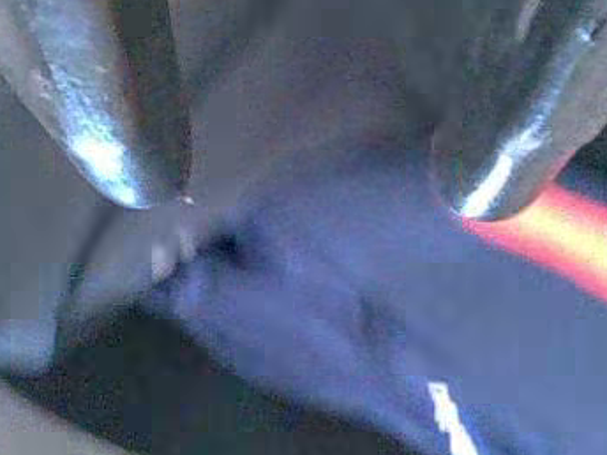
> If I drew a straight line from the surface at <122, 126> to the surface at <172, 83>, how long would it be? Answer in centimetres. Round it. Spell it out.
one centimetre
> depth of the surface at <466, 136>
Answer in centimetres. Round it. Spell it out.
nine centimetres
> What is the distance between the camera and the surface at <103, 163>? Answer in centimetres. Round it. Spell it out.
eight centimetres
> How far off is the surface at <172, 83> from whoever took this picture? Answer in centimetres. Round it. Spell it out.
eight centimetres
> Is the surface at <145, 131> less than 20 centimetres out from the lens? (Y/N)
Y
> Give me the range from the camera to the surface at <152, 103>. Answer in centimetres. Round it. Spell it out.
eight centimetres
